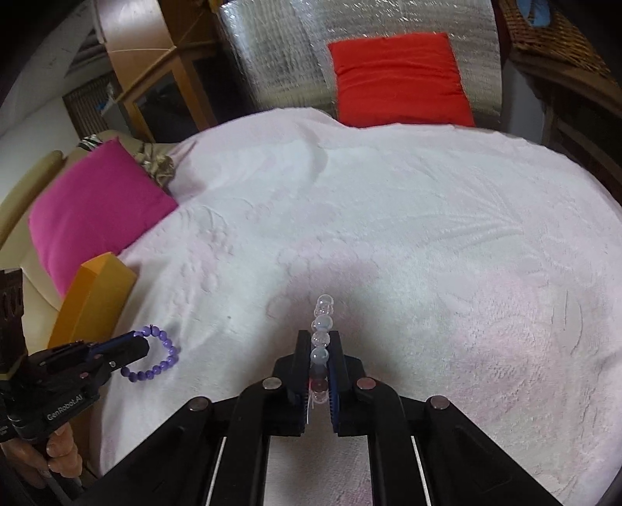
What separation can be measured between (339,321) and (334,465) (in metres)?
0.11

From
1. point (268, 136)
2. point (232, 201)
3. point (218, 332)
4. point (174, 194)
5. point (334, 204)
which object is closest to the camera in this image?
point (218, 332)

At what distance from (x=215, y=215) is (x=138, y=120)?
35.99 inches

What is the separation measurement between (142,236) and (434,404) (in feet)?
1.85

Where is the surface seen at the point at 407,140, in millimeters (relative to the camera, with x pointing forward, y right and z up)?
(366, 171, 244)

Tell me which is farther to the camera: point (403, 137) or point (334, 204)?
point (403, 137)

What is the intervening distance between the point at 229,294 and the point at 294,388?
0.18 metres

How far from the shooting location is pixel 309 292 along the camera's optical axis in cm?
20.6

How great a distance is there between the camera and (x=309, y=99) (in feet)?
2.51

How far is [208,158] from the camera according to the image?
49.5cm

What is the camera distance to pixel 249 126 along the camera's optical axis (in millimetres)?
493

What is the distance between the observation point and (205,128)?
716 millimetres

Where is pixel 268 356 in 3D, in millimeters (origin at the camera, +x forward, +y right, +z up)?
(178, -36, -65)

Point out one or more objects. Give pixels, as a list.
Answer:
- clear bracelet (321,331)

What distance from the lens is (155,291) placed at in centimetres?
26.9

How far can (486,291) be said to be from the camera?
152mm

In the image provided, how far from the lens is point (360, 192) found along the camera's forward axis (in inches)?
11.05

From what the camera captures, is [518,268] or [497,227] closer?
[518,268]
